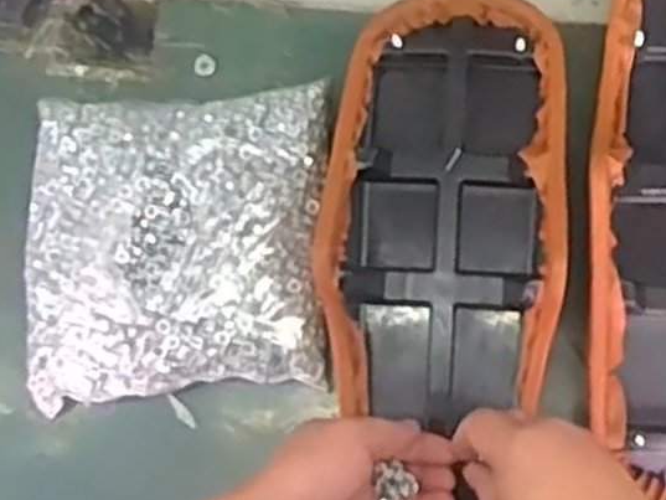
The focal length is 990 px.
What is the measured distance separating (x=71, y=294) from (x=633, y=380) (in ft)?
1.459

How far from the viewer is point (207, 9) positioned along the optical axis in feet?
2.996

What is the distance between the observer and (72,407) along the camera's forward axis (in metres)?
0.869

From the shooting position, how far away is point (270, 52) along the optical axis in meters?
0.905

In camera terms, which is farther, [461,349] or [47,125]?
[47,125]

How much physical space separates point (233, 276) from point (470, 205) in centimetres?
19.5

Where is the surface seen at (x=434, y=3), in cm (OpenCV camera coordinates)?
(8.9, -21.6, 84.9)

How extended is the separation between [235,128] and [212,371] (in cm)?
19.7

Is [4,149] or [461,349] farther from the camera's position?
[4,149]

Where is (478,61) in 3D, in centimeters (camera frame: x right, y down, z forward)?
(12.0, -15.5, 79.7)

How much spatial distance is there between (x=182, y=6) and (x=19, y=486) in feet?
1.422

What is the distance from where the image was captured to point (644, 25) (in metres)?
0.783

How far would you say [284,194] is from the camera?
823mm

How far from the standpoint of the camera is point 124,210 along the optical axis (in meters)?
0.830

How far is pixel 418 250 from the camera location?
78.9cm

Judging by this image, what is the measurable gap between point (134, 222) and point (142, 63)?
176 mm

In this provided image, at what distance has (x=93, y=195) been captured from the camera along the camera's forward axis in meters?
0.837

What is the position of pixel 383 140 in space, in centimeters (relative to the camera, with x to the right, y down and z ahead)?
(4.3, -8.9, 80.6)

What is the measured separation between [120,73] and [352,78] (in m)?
0.238

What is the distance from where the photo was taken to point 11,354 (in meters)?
0.896
